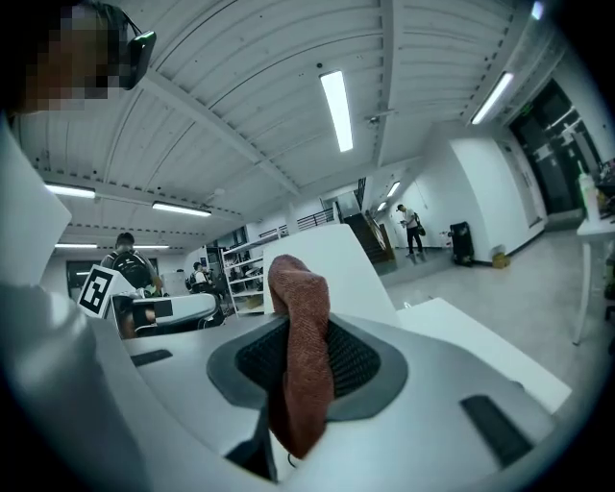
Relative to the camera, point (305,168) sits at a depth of 290.4cm.
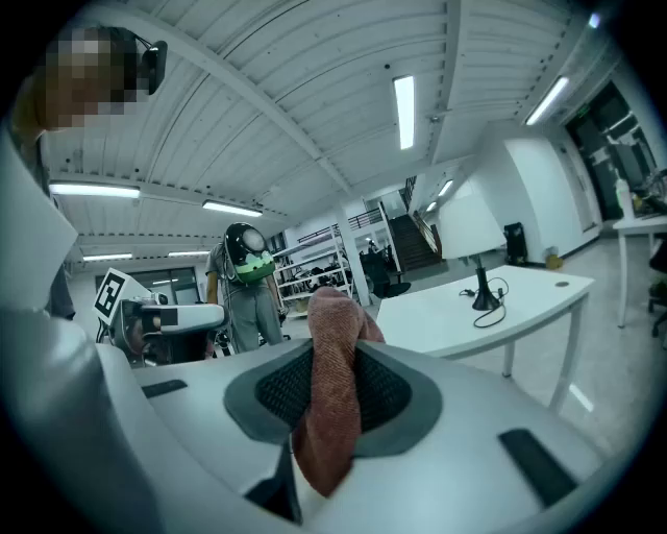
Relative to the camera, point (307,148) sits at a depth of 191.8cm.
